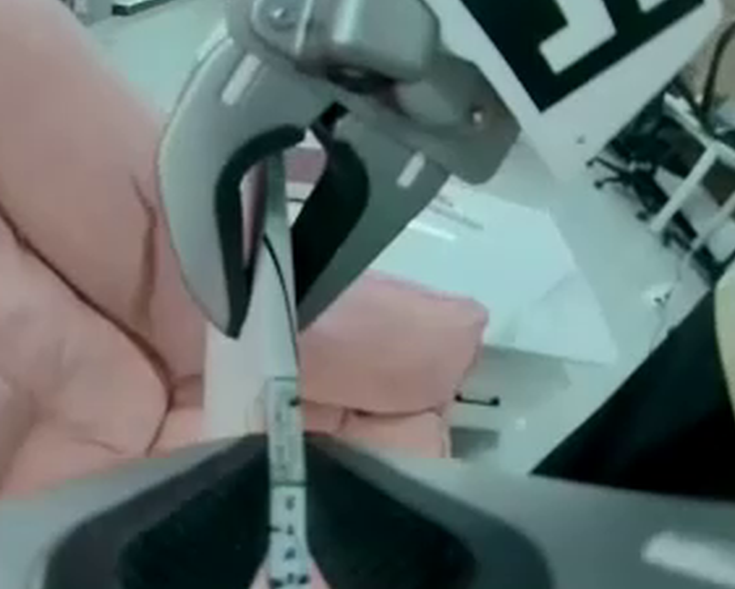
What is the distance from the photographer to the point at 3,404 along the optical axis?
0.855ft

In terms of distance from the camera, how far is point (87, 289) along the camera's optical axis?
35.2 centimetres

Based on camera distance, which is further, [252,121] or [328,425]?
[328,425]

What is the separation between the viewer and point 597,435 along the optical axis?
0.497 metres

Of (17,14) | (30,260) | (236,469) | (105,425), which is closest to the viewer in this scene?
(236,469)

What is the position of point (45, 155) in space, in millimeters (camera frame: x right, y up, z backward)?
(-288, 123, -267)

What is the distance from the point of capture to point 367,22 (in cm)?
7.7

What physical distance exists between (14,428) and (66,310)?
13.0 centimetres

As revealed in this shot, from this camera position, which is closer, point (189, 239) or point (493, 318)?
point (189, 239)

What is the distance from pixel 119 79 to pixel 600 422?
27.57 inches

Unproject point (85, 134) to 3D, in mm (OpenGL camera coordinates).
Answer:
(-258, 147, -286)

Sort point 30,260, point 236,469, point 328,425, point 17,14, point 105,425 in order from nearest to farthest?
point 236,469
point 17,14
point 30,260
point 105,425
point 328,425

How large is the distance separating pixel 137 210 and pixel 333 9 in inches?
13.97

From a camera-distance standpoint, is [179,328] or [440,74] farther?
[179,328]

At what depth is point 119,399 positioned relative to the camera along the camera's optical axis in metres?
0.381

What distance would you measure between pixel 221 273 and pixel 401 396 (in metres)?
0.427

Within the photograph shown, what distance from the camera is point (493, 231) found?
3.368 feet

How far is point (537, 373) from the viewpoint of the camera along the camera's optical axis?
87.0 cm

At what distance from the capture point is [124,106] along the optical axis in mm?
309

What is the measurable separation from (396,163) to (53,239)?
1.180 feet

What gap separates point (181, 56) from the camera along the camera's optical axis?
214.5 centimetres

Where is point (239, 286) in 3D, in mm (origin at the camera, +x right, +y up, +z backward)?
(-45, 2, -136)

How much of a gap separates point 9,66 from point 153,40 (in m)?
2.848
